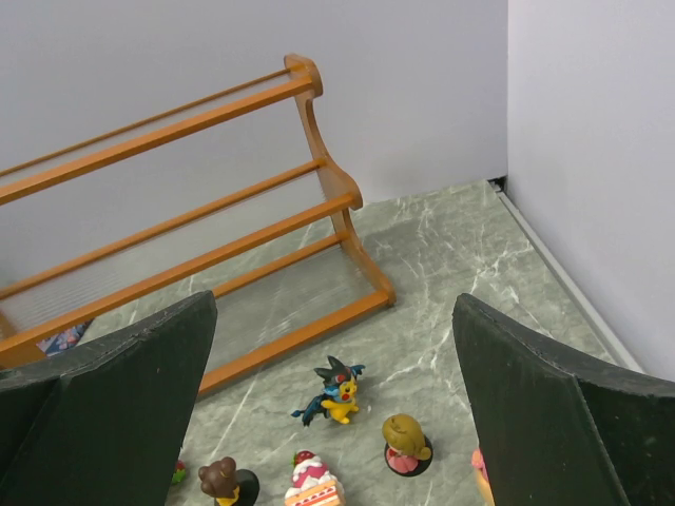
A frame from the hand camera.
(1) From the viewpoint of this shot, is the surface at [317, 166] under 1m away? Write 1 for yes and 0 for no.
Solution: 1
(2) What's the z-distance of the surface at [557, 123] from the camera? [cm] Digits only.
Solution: 53.7
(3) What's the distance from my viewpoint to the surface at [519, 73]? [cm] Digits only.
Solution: 61.5
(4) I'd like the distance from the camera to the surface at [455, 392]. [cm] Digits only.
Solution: 44.4
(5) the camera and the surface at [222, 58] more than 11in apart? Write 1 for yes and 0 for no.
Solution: 1
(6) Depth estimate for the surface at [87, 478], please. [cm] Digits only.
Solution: 7.9
